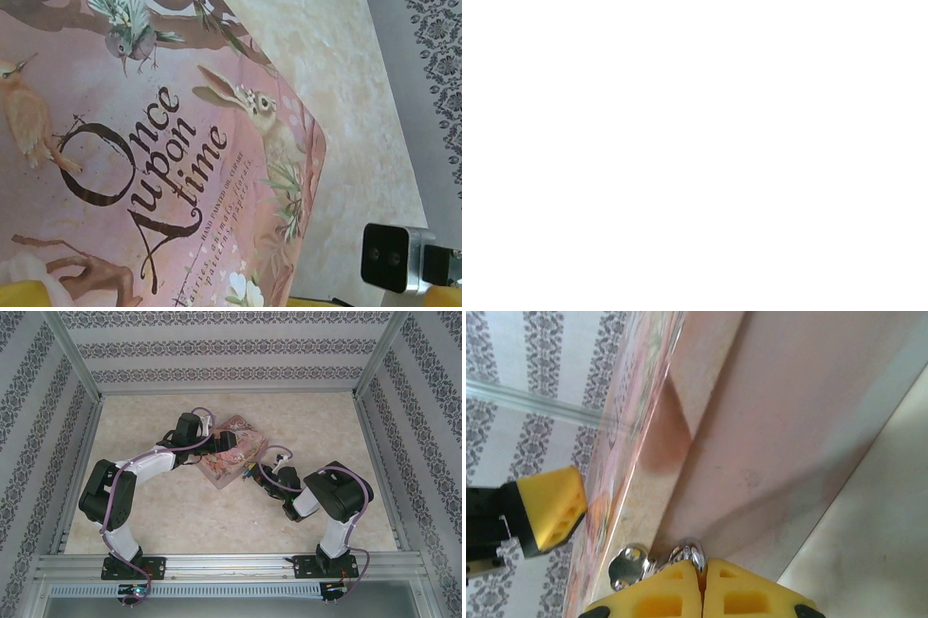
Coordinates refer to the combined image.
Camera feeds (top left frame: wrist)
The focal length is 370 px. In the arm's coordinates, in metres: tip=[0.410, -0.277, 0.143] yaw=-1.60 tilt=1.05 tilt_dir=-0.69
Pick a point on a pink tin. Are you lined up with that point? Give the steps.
Pink tin: at (123, 80)
Where the gripper would land if lowered vertically: (136, 298)
Gap right in the image ≈ -0.012 m
Gap up in the image ≈ 0.077 m
Image right, in the arm's axes = (cos(yaw), sin(yaw)) = (cos(-1.60), sin(-1.60)) = (-0.029, -1.000)
Image up, in the arm's axes = (-sin(yaw), cos(yaw)) = (1.000, -0.029)
Move = gap right × image right + gap up × image up = -0.012 × (-0.029, -1.000) + 0.077 × (1.000, -0.029) = (0.077, 0.010) m
New position = tip + move = (0.410, -0.277) + (0.077, 0.010) = (0.487, -0.267) m
Length of the move = √(0.077² + 0.010²) = 0.078 m
Lined up (within 0.02 m)? 0.078 ≥ 0.02, so no
